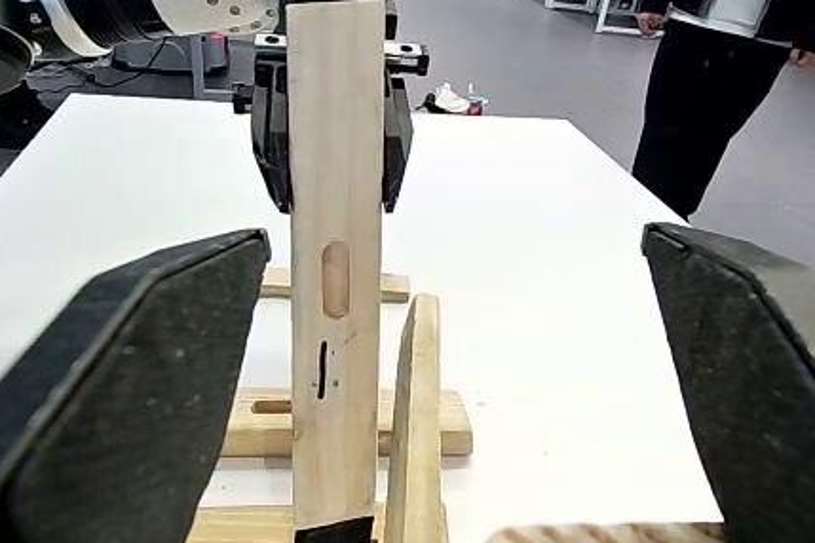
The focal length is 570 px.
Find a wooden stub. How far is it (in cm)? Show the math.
Pixel: (337, 65)
Endpoints: (293, 284), (379, 284)
Span in the image = 379 - 293 = 86 px
Real span ~ 3.4 cm
Depth = focal length * real span / span in the image = 570 * 3.4 / 86 = 22.5 cm
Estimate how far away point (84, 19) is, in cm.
30.1
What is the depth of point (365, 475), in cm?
25.1
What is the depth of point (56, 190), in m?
0.551
